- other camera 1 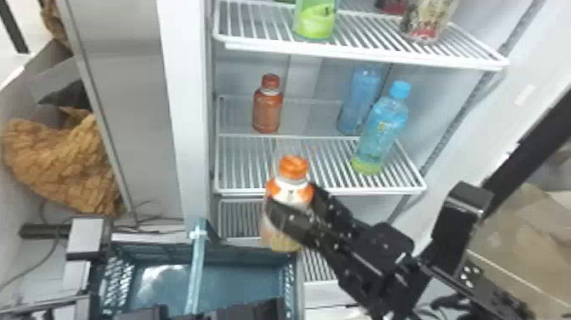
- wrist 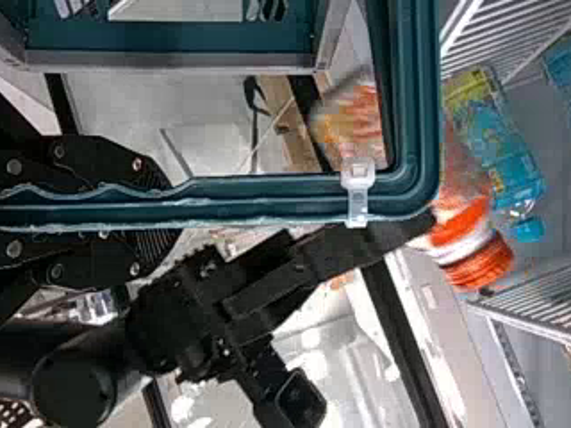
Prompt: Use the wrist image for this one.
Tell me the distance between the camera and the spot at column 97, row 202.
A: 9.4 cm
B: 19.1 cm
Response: A

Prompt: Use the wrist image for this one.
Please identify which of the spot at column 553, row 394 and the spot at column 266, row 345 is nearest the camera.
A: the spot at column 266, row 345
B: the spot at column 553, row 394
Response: A

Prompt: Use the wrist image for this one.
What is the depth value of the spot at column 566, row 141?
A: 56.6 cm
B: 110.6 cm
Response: A

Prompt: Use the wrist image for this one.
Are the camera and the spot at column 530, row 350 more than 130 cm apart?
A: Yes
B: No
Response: B

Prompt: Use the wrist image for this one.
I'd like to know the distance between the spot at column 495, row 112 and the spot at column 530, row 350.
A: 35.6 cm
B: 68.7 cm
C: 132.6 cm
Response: A

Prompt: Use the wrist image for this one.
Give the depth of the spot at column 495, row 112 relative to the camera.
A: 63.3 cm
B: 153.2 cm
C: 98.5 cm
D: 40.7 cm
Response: D

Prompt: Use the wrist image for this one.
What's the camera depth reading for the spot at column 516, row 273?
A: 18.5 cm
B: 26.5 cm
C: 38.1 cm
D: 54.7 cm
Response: D

